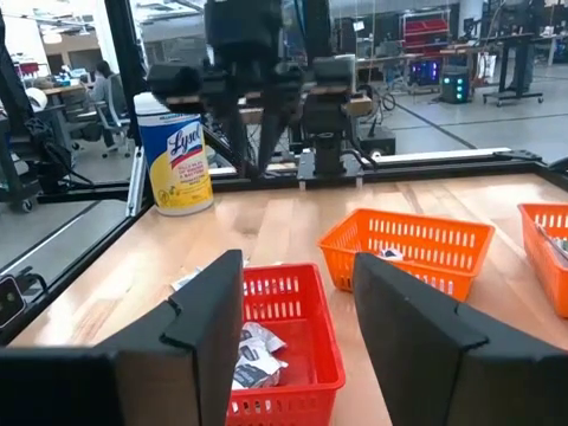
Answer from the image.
the red basket at pixel (285, 297) approach depth from fingertips (inches): 9
wrist cam up-down from the tool axis to the red basket at pixel (285, 297) (inches): down 6
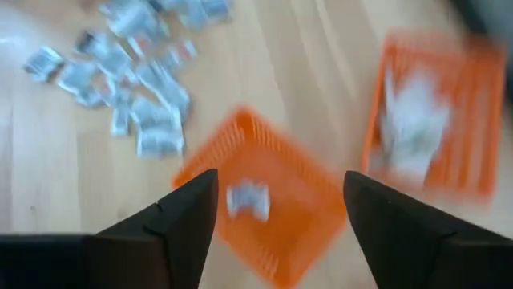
the thin packet at pixel (45, 63) approach depth from fingertips (inches): 12
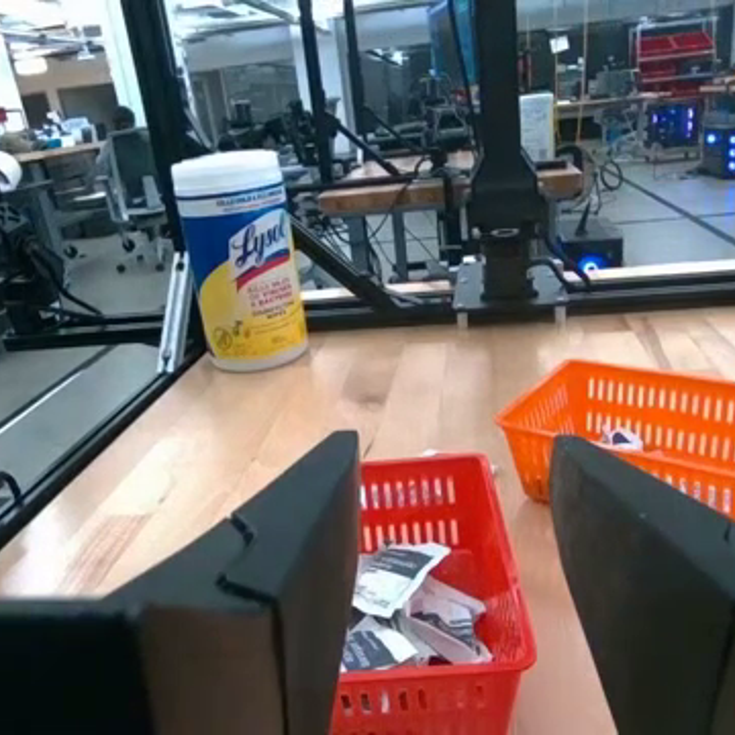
the red basket at pixel (427, 497) approach depth from fingertips (inches): 9
